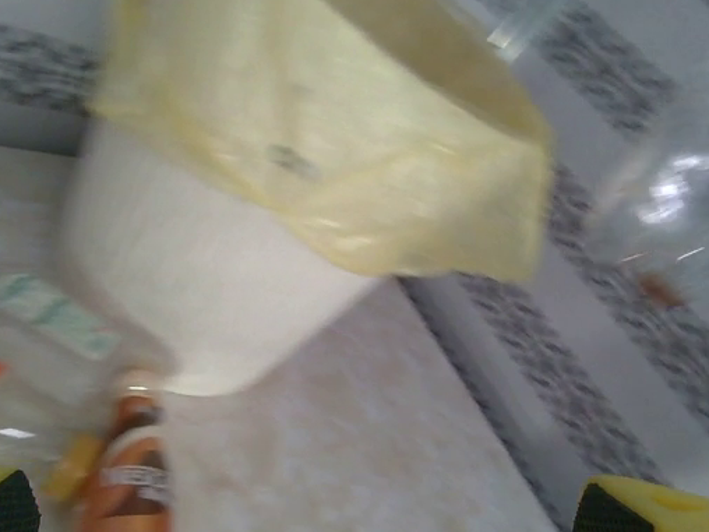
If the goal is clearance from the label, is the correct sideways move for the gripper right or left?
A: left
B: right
B: right

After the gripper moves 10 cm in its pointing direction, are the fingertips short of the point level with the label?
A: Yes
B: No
A: Yes

